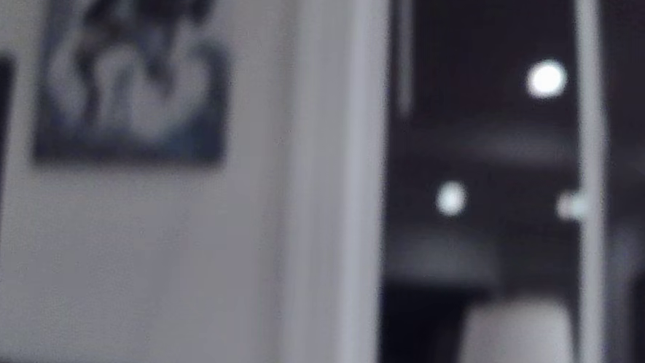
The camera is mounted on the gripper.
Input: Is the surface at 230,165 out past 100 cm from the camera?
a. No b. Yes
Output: b.
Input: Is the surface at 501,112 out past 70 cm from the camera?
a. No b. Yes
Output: b.
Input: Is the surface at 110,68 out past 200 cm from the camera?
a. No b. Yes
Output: a.
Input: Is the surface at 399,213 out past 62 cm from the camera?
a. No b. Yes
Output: b.
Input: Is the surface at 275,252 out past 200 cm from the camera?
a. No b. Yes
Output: a.
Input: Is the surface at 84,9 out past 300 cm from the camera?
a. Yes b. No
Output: b.
